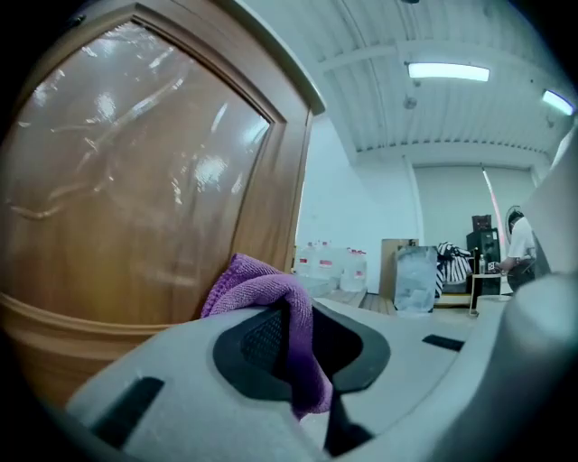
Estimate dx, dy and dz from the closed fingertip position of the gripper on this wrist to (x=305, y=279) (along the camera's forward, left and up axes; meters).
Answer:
(1.533, -0.137, -0.538)

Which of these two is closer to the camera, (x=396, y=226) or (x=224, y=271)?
(x=224, y=271)

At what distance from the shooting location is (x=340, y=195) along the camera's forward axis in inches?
107.21

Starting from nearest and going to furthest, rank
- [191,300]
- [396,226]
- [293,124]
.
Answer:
[191,300] → [293,124] → [396,226]

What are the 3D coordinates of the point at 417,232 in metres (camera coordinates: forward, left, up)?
(1.786, -2.017, -0.008)

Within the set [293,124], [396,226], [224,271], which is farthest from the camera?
[396,226]

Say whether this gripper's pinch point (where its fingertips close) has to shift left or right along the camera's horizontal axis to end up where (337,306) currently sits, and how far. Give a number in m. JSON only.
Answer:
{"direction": "right", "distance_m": 0.023}

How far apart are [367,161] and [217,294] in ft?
10.975

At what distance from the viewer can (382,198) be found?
2240 millimetres

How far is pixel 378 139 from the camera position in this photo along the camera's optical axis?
2.151 m

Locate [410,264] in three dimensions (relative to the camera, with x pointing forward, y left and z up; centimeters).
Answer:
(136.0, -143.1, -40.7)

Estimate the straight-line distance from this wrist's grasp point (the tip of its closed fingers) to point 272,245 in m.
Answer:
0.050

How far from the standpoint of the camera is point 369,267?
2.097 meters

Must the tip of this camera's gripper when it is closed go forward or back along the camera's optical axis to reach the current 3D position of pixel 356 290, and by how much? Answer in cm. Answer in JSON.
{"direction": "forward", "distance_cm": 137.9}

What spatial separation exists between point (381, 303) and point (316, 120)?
5.239 meters

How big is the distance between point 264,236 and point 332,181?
3.145 meters

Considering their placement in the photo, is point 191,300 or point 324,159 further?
point 324,159

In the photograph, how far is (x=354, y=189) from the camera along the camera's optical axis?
2591 mm

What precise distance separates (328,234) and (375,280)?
47.39 inches

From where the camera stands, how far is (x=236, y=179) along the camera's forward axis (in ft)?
0.355

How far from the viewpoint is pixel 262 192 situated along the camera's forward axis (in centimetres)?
10.9

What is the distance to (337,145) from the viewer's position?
307.9 centimetres

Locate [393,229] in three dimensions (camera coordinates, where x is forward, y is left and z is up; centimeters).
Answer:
(202.7, -168.3, 3.8)

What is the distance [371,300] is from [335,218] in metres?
1.626

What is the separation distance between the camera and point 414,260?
4.394ft

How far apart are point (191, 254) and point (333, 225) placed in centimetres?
272.1

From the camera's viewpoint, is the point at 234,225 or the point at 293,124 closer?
the point at 234,225
